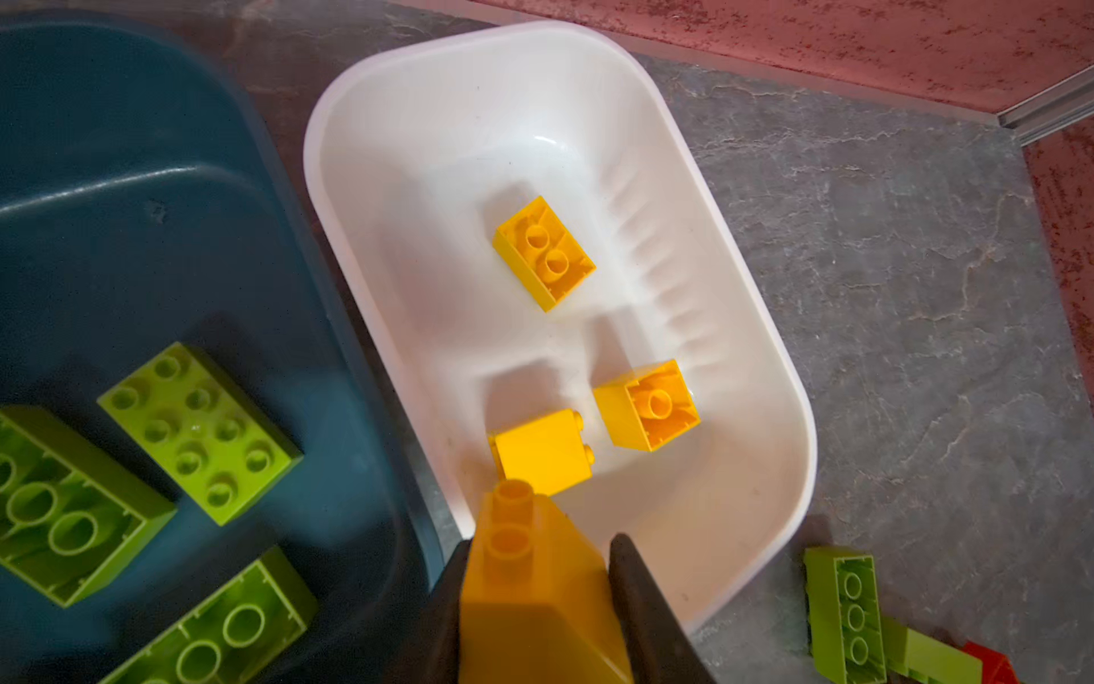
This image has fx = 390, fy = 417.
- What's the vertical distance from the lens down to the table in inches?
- The lens's height over the table is 8.2 in.
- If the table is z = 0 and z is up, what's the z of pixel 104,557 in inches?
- Pixel 104,557 is 0.8 in above the table.
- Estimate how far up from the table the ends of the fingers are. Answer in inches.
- The fingertips are 4.4 in off the table.
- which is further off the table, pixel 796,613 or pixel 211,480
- Of pixel 796,613 and pixel 211,480, pixel 211,480 is higher.
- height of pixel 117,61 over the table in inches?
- Relative to the table, the height of pixel 117,61 is 2.2 in.
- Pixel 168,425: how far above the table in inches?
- Measured up from the table, pixel 168,425 is at 1.0 in.
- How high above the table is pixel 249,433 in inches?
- Measured up from the table, pixel 249,433 is at 0.9 in.
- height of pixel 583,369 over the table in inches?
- Measured up from the table, pixel 583,369 is at 0.0 in.
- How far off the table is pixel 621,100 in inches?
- Measured up from the table, pixel 621,100 is at 2.1 in.
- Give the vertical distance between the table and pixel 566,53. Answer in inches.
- Relative to the table, the height of pixel 566,53 is 2.3 in.
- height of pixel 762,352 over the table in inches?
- Relative to the table, the height of pixel 762,352 is 2.3 in.
